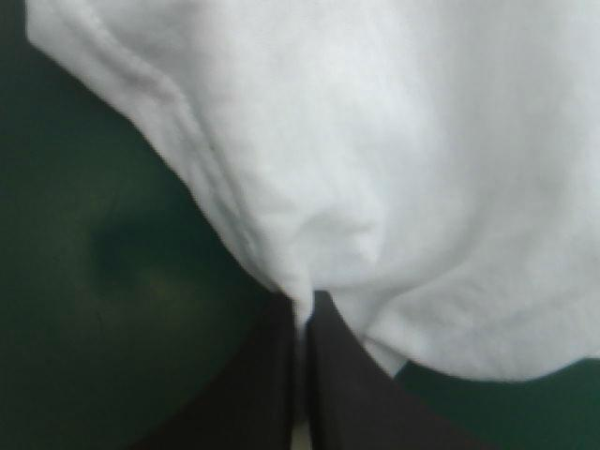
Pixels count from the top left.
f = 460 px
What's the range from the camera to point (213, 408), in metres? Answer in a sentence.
Point (213, 408) appears at a camera distance of 0.069 m.
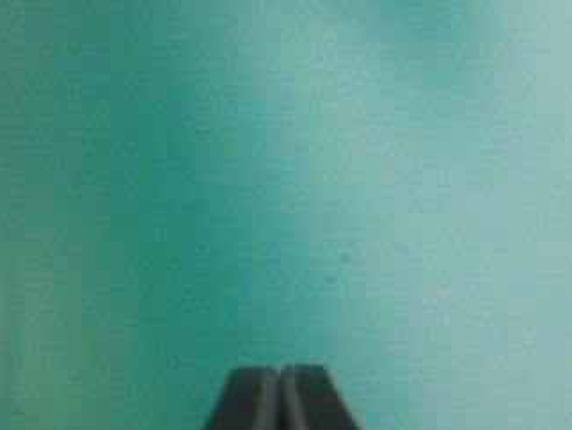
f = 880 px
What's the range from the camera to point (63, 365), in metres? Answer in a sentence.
Point (63, 365) appears at a camera distance of 0.419 m.
